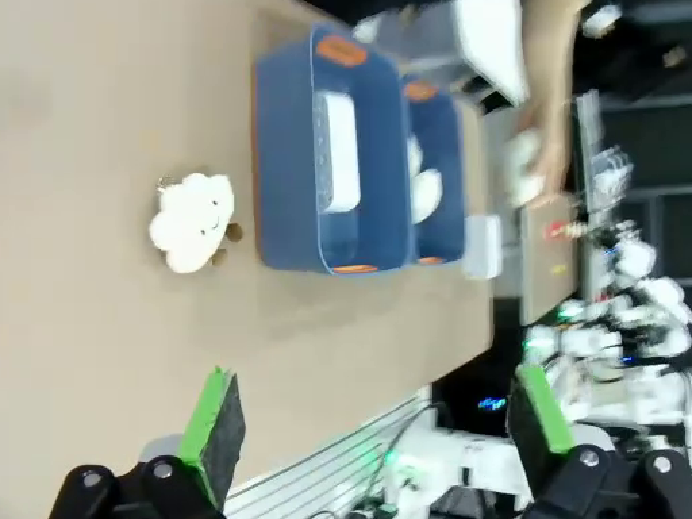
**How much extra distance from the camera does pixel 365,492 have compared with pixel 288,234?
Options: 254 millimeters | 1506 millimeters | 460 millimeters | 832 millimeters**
460 millimeters

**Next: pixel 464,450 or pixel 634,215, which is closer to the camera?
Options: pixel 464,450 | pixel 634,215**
pixel 464,450

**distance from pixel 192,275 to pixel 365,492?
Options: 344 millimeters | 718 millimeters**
718 millimeters

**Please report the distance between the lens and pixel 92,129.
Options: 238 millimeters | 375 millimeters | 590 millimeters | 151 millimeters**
375 millimeters

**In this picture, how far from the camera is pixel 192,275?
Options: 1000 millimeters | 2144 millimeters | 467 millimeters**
467 millimeters

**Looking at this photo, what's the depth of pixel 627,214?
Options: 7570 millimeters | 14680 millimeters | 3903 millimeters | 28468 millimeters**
3903 millimeters

